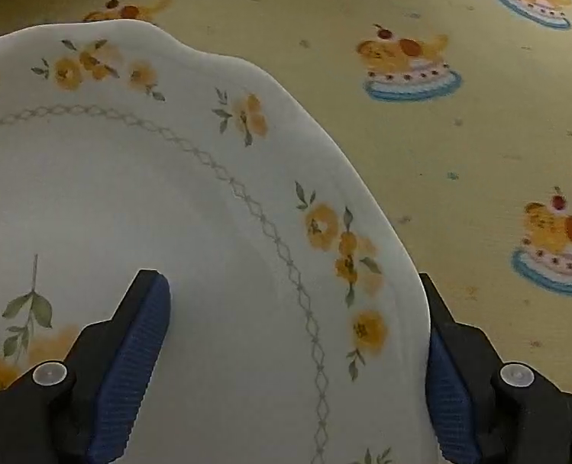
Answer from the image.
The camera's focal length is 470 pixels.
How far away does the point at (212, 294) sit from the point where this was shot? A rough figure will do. Its depth is about 12 centimeters.
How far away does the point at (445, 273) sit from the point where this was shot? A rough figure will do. Its depth is about 14 centimeters.
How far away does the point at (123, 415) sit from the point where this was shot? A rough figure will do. Its depth is about 8 centimeters.
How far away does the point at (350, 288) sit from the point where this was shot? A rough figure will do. Its depth is about 10 centimeters.
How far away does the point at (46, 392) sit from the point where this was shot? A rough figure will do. Its depth is about 7 centimeters.
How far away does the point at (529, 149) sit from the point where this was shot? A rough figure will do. Its depth is about 15 centimeters.
